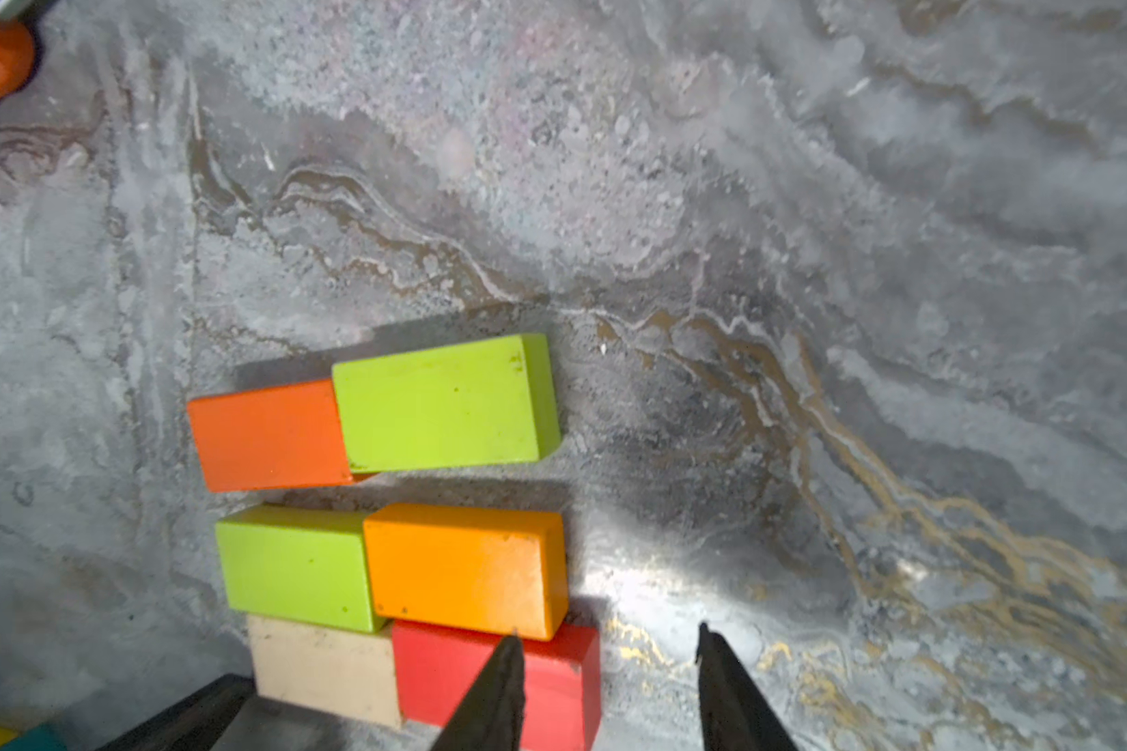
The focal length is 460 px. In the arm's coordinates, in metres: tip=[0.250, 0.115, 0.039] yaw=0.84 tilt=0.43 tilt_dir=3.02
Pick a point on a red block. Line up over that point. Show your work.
Red block: at (434, 673)
Where the gripper would land: (648, 583)
Gap right in the picture ≈ -0.060 m
Gap up in the picture ≈ -0.029 m
Picture right, in the arm's axes = (cos(yaw), sin(yaw)) = (cos(0.84), sin(0.84)) = (0.667, 0.745)
Picture up, in the arm's axes = (-sin(yaw), cos(yaw)) = (-0.745, 0.667)
Move = gap right · picture right + gap up · picture up = -0.060 · (0.667, 0.745) + (-0.029) · (-0.745, 0.667) = (-0.018, -0.064) m
New position = tip + move = (0.250, 0.115) + (-0.018, -0.064) = (0.232, 0.051) m
Distance to move = √((-0.018)² + (-0.064)²) = 0.066 m
Lined up already (within 0.02 m)? 0.066 ≥ 0.02, so no
